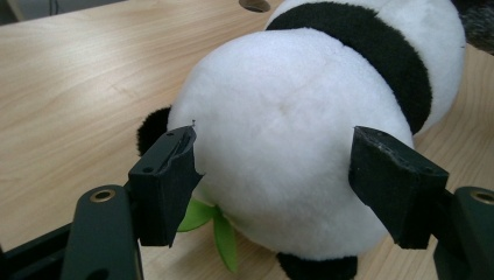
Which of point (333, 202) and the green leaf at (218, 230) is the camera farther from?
the green leaf at (218, 230)
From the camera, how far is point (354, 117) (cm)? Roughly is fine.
10 cm
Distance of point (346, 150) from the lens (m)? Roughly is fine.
0.10 m
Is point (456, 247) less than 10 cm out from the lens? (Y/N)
Y
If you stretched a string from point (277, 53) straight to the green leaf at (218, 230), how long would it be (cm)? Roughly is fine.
10 cm
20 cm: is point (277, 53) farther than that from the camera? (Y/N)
N
